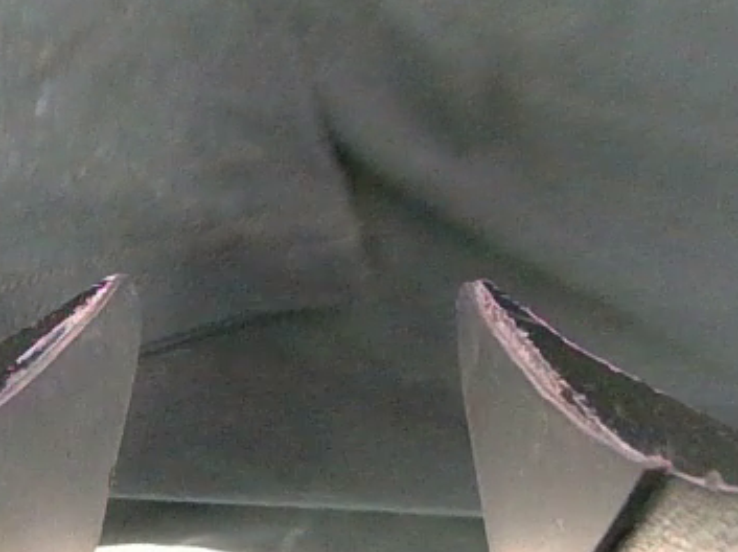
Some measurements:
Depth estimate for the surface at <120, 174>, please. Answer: roughly 17.6 cm
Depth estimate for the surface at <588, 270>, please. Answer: roughly 19.7 cm
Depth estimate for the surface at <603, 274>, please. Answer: roughly 19.7 cm
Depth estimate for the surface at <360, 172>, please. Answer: roughly 18.2 cm
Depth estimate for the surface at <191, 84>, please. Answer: roughly 16.9 cm
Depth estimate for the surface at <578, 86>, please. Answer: roughly 18.2 cm
